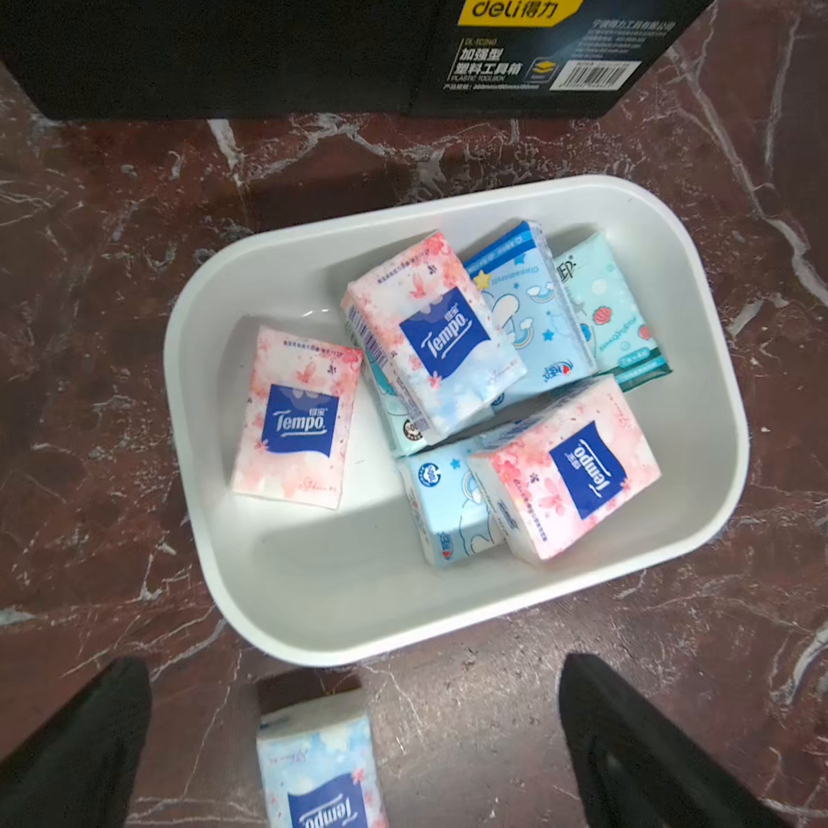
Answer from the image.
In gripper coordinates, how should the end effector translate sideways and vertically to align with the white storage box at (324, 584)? left by 14 mm and down by 83 mm
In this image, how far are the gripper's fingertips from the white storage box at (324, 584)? approx 132 mm
